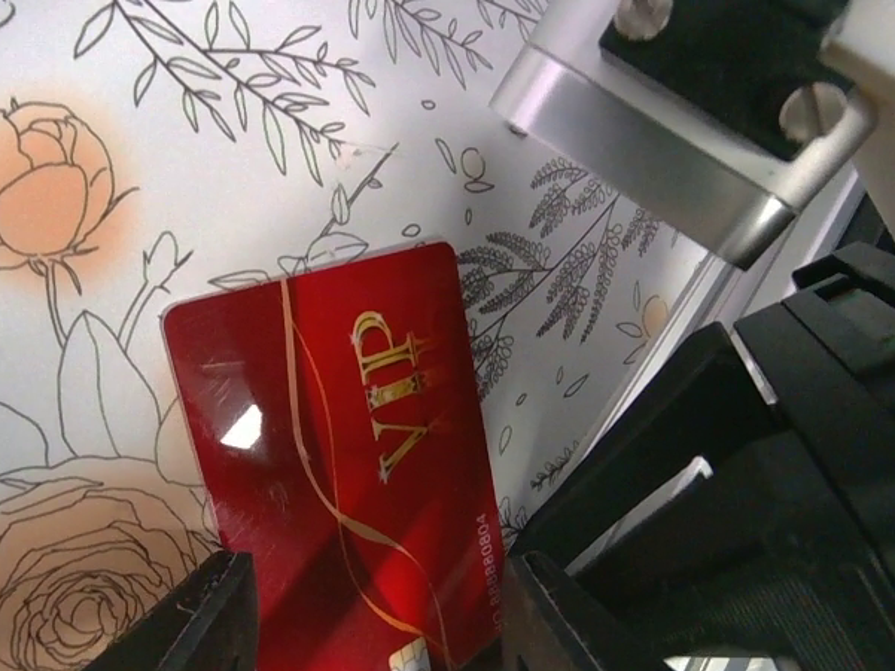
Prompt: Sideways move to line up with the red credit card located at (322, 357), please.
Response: left by 10 mm

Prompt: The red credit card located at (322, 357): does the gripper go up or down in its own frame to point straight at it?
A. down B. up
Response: B

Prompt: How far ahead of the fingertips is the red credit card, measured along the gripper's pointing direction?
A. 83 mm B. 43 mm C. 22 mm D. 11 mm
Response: C

